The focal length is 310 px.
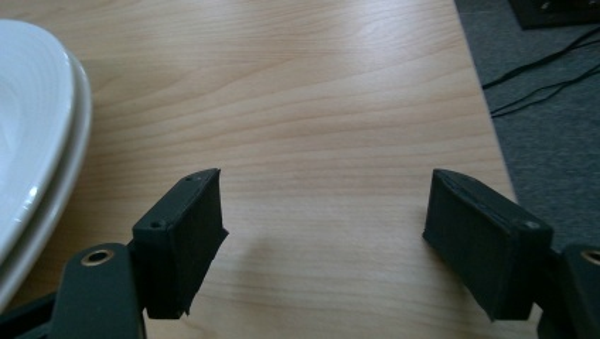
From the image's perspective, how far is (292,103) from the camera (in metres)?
0.151

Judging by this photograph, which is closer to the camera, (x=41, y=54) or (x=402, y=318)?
(x=402, y=318)

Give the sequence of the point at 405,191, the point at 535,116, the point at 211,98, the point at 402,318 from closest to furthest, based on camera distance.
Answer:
the point at 402,318 < the point at 405,191 < the point at 211,98 < the point at 535,116

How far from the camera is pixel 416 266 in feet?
0.333

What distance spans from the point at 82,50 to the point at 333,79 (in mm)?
184

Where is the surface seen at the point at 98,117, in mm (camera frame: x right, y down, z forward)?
(-114, -29, 173)

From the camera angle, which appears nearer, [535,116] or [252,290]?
[252,290]

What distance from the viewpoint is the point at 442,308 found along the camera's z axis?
0.094m

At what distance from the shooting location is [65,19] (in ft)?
0.807

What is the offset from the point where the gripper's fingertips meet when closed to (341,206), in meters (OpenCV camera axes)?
(0.007, 0.008, 0.005)

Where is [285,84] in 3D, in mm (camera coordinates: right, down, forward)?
(-7, -44, 160)

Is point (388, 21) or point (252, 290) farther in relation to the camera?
point (388, 21)

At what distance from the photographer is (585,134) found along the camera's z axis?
817 mm

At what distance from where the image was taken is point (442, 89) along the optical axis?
139 mm

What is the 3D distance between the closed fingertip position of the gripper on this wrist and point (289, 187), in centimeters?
1.9

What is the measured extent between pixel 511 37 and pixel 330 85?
122.0cm

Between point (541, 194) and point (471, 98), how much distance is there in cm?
82.8

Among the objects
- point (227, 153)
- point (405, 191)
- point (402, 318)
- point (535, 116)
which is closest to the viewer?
point (402, 318)

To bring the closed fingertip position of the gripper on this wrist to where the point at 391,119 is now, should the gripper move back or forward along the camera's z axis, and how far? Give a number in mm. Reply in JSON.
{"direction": "forward", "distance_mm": 23}

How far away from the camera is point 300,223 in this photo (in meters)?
0.117

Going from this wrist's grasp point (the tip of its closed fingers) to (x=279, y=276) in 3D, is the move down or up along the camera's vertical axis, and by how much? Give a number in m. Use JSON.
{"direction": "down", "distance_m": 0.031}

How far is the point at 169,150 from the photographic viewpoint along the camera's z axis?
149 millimetres

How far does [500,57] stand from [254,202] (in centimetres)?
119.1

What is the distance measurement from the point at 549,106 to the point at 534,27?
1.194ft

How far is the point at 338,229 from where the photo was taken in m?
0.113

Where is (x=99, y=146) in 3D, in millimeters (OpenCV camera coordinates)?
(-105, -12, 160)

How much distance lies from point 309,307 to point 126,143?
123 mm
